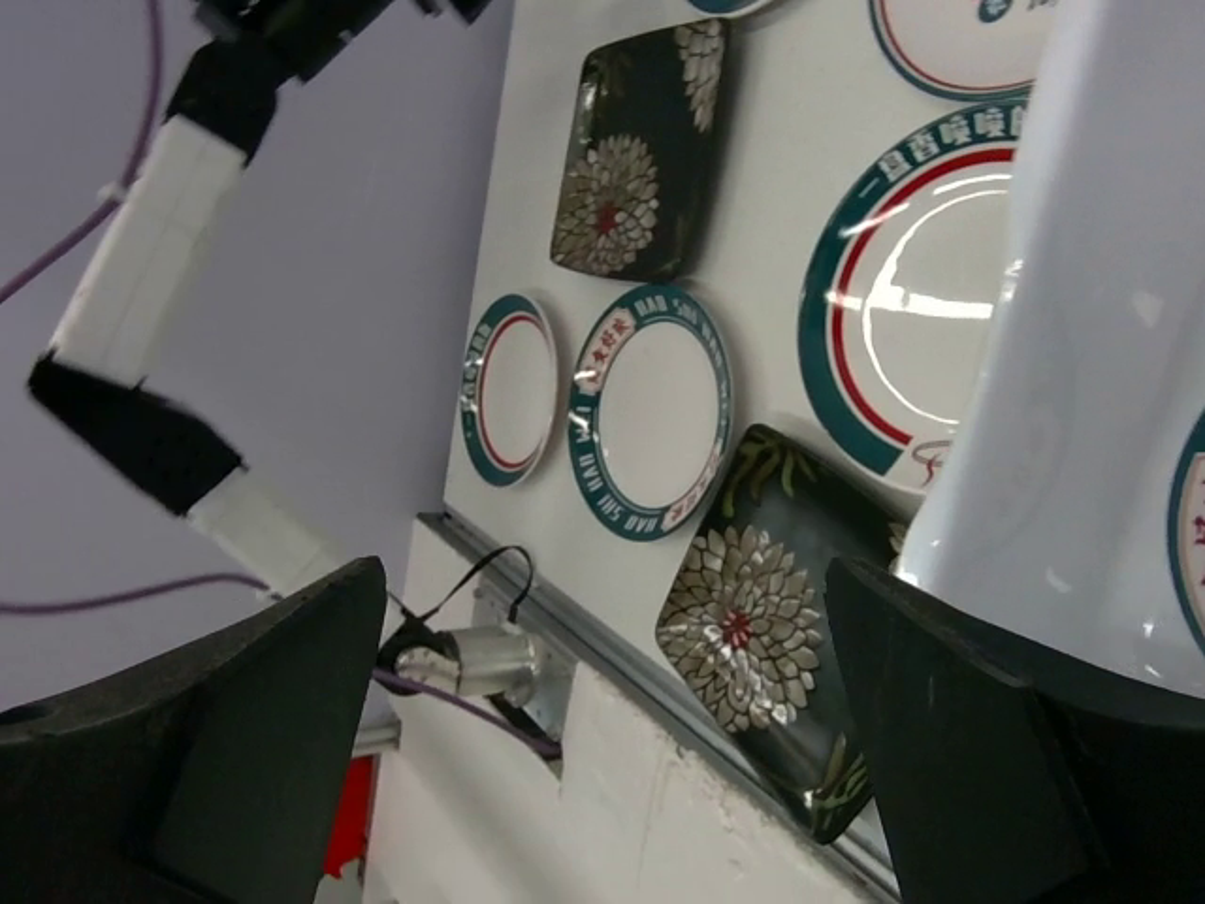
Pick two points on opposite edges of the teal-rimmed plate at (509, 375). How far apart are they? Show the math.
Physical size ≈ 19.8 cm
Opposite edges: (501, 485), (516, 294)
Size in the image = √((516 − 501)² + (485 − 294)²) = 192 px
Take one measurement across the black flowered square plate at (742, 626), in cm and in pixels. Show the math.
Physical size ≈ 20.6 cm
Opposite edges: (757, 767), (795, 445)
Size in the image = √((795 − 757)² + (767 − 445)²) = 324 px
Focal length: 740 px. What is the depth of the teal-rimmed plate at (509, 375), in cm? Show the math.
Distance from the camera = focal length × physical size / size in the image = 740 × 19.8 / 192 = 76.3 cm
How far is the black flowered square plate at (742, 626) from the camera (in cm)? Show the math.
Distance from the camera = focal length × physical size / size in the image = 740 × 20.6 / 324 = 47.0 cm
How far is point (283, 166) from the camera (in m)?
0.77
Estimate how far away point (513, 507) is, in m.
0.78
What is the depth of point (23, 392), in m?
0.69
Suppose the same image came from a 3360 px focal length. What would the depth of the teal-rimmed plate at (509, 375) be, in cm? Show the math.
Distance from the camera = focal length × physical size / size in the image = 3360 × 19.8 / 192 = 346.5 cm
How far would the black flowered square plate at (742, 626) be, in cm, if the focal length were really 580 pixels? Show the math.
Distance from the camera = focal length × physical size / size in the image = 580 × 20.6 / 324 = 36.9 cm
